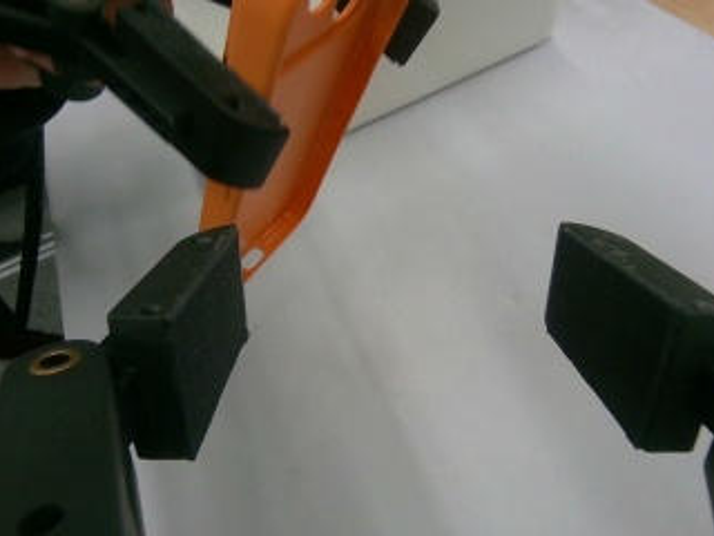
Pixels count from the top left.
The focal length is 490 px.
point (369, 144) distance from viewpoint	35 cm
depth to the case	17 cm
point (387, 106) distance from viewpoint	35 cm
